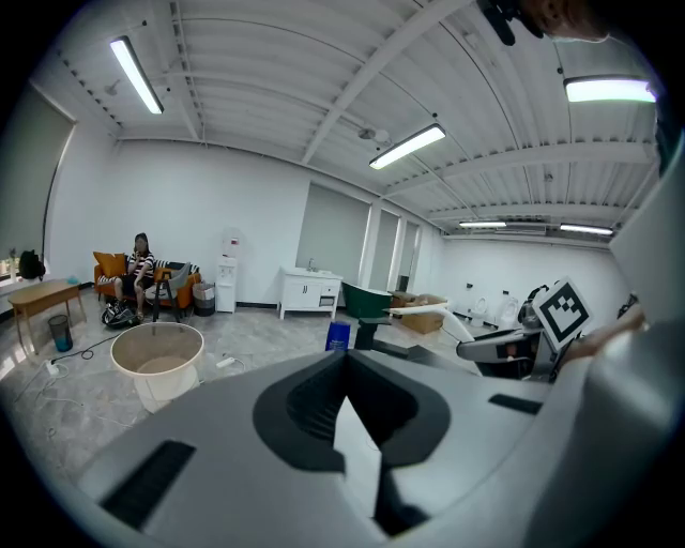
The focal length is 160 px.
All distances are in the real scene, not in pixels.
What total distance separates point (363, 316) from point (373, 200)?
259.0 centimetres

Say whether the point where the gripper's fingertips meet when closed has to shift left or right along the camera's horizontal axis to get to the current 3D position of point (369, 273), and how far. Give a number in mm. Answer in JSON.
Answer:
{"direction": "right", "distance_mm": 618}

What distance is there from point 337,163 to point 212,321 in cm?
327.8

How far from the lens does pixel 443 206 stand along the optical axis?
11.447ft

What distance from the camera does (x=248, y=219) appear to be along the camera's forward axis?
7.824ft

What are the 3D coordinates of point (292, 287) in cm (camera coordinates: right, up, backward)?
(-77.6, -22.1, -242.5)

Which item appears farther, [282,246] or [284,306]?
[282,246]

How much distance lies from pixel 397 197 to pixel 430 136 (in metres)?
2.328

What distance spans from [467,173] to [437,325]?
2818 millimetres

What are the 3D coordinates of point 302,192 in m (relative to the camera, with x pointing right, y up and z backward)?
(-0.747, 1.495, -2.743)

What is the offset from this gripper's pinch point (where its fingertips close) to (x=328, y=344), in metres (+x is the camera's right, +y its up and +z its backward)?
(-0.045, -0.124, -0.273)

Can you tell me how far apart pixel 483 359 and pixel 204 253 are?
123.26 inches

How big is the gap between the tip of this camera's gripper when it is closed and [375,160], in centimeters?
252.1

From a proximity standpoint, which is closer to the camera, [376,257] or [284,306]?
[284,306]

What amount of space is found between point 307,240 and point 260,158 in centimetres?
171.1

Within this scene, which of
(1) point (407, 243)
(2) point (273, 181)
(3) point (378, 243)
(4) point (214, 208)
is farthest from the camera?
(1) point (407, 243)

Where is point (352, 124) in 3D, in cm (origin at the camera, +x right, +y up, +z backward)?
(12.6, 193.4, -165.9)

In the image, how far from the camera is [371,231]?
3.618 meters

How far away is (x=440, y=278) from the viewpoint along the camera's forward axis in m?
4.997

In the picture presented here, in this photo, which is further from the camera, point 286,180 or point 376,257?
point 376,257

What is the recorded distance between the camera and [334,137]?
195.6 cm

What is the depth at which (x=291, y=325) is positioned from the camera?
2.253m

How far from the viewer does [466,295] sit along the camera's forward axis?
417.7 cm

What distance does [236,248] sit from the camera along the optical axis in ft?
7.130

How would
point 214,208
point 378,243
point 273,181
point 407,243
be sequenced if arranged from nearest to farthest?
point 214,208 < point 273,181 < point 378,243 < point 407,243

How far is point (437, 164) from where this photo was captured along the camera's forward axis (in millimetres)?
2071

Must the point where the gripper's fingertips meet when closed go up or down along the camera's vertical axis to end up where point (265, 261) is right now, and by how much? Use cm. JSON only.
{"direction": "up", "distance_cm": 25.1}
